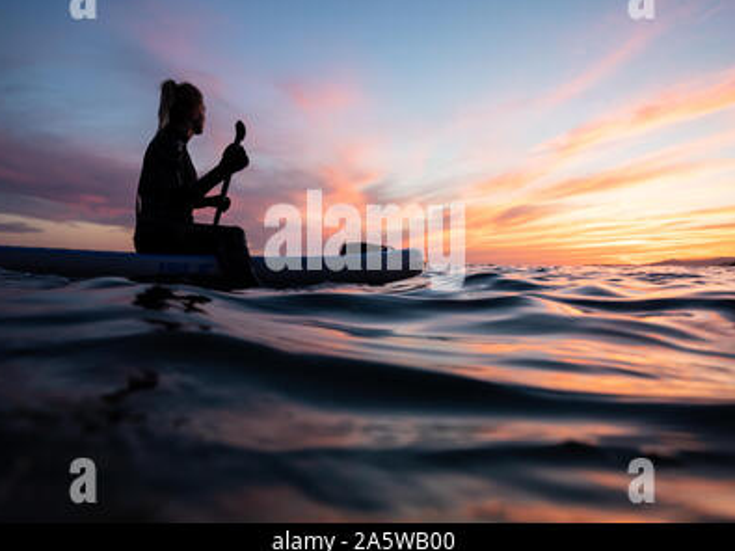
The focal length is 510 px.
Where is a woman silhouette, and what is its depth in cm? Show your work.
Location: (187, 188)
Opposite edges: (164, 82), (227, 285)
Apparent size = √((227 - 164)² + (285 - 82)²) = 213 px
Actual size ≈ 109.4 cm
Distance from the camera = focal length · actual size / apparent size = 510 · 109.4 / 213 = 261.9 cm
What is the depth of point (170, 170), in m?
2.574
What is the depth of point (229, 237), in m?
2.695
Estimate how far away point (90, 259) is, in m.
2.646
